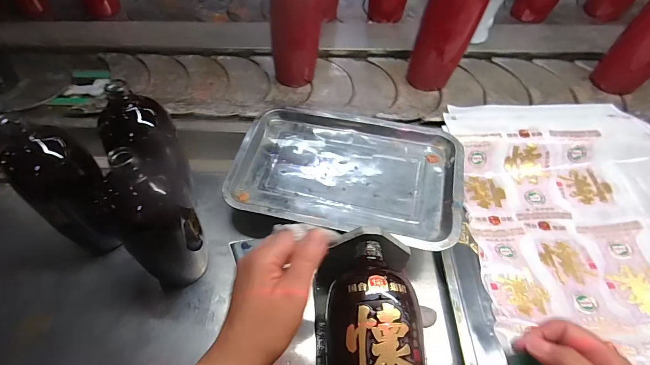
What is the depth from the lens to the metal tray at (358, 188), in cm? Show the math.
Edges: (237, 151), (462, 197)
True span parallel to the image plane: about 32.8 cm
Apparent span = sqrt((462 - 237)^2 + (197 - 151)^2) = 230 px
Focal length: about 340 px
Distance from the camera = focal length * true span / apparent span = 340 * 32.8 / 230 = 48.5 cm
